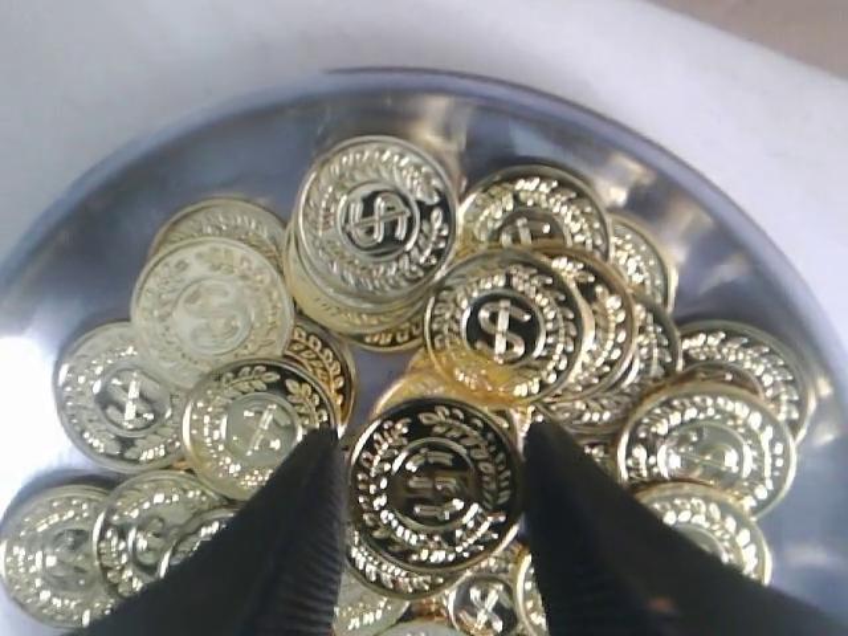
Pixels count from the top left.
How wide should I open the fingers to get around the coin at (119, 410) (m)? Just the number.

0.035

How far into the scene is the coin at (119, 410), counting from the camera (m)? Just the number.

0.150

